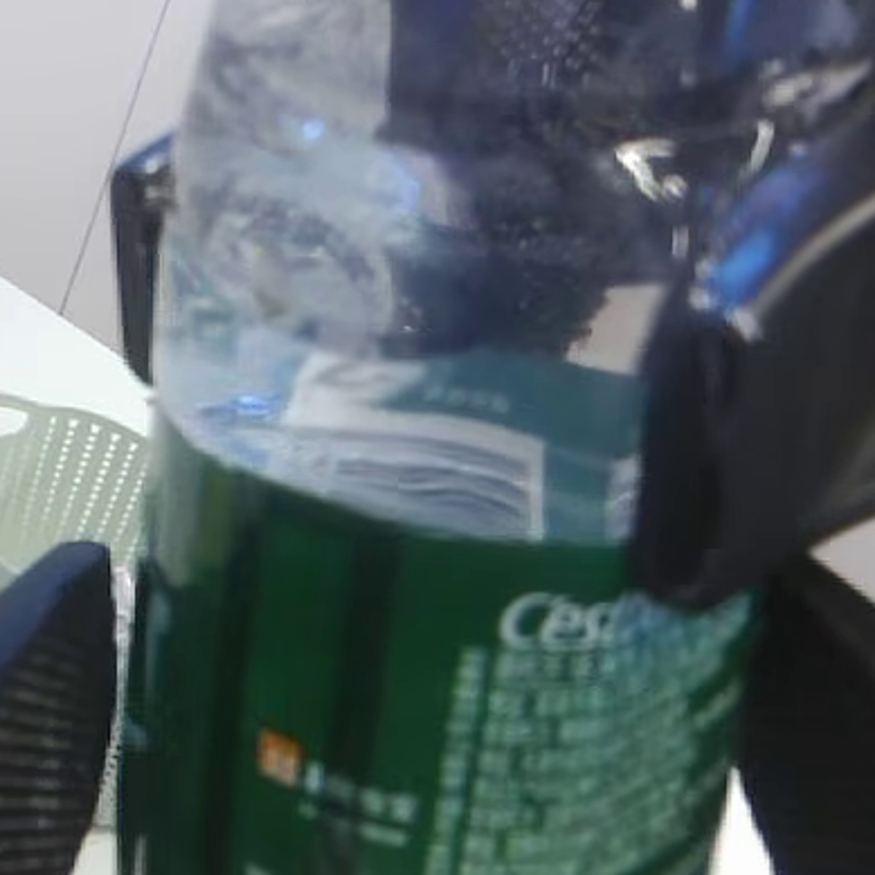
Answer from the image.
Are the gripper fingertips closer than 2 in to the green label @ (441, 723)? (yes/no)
yes

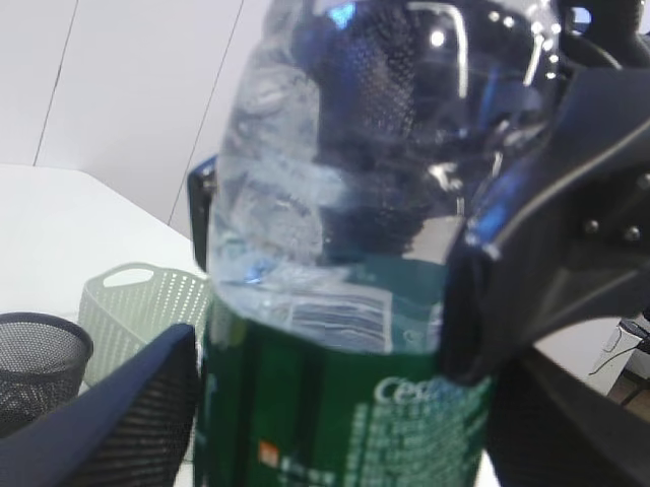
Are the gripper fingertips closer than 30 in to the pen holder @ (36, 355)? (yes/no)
yes

